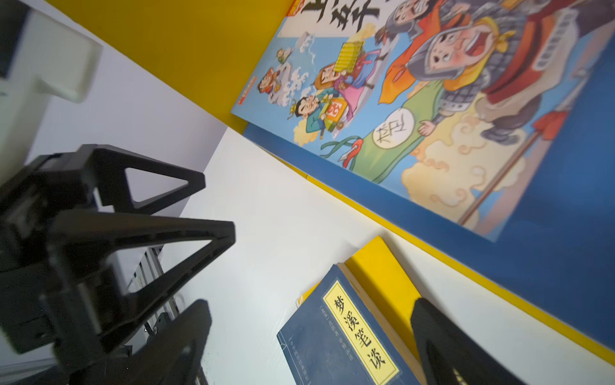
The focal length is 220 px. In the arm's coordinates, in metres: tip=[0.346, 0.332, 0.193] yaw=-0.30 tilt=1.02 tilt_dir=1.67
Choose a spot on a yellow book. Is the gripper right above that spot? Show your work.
Yellow book: pixel (382, 277)
Where the gripper would land: (397, 305)
Offset right in the image ≈ -0.011 m
Offset up in the image ≈ 0.027 m
Image right, in the arm's axes = (cos(yaw), sin(yaw)) = (cos(-0.30), sin(-0.30)) = (0.955, -0.296)
Image up, in the arm's axes = (-sin(yaw), cos(yaw)) = (0.296, 0.955)
Move = offset right * image right + offset up * image up = -0.011 * (0.955, -0.296) + 0.027 * (0.296, 0.955) = (-0.003, 0.029) m
Goal = tip + move = (0.346, 0.332) + (-0.003, 0.029) = (0.343, 0.361) m
Length of the move = sqrt((-0.003)^2 + 0.029^2) = 0.029 m
Lined up (within 0.02 m)? 0.029 >= 0.02, so no
